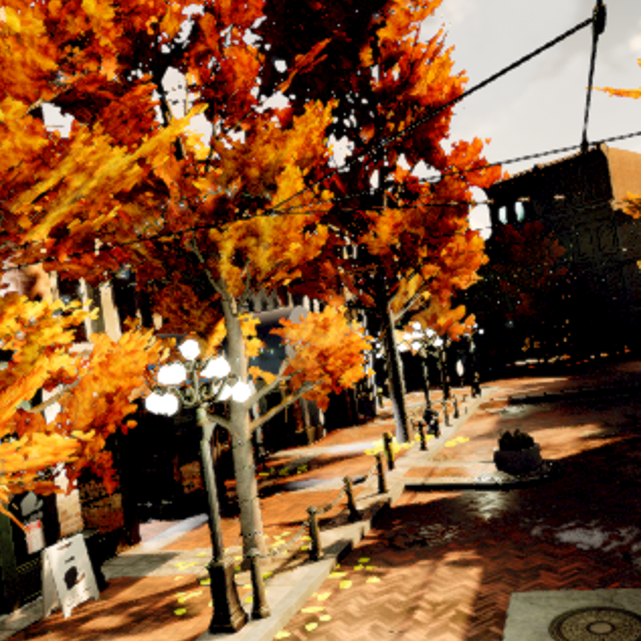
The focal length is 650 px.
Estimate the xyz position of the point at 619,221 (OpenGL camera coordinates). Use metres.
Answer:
(20.70, 6.79, -42.77)

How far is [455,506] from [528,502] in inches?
56.2

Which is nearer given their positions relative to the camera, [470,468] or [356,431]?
[470,468]

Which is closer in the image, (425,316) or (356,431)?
(356,431)

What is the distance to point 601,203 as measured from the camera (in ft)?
144

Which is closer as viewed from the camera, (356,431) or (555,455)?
(555,455)

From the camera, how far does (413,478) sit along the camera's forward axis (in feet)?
49.5

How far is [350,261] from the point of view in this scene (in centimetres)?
1822

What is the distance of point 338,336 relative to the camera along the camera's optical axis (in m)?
10.2

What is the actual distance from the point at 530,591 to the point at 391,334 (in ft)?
40.0

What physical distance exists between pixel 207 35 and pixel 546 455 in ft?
39.5

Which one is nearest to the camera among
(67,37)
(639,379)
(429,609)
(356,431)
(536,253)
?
(67,37)

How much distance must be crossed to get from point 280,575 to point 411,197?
4524cm

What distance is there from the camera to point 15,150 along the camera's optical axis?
500cm

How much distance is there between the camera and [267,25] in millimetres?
17797

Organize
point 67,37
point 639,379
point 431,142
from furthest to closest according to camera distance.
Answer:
point 639,379 > point 431,142 > point 67,37

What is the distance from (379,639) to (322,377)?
4221 mm

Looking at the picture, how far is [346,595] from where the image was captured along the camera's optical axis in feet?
29.9

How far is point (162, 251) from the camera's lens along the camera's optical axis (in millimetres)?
10592

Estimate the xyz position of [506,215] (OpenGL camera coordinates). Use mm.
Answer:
(14994, 8340, -50328)

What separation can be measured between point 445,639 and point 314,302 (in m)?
19.4

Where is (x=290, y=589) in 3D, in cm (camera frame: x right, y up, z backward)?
(-39, -386, -934)

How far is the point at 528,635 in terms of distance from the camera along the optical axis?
697 cm
